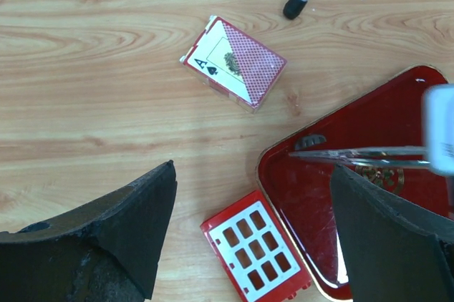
If you cut the photo in half but wanted to keep the part of the red tray at pixel 377,121, which half would you throw away, right or left?
Left.
In image coordinates where y increases downward, which object has the bigger y value: the playing card at pixel 238,65 or the white grid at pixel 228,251?
The white grid.
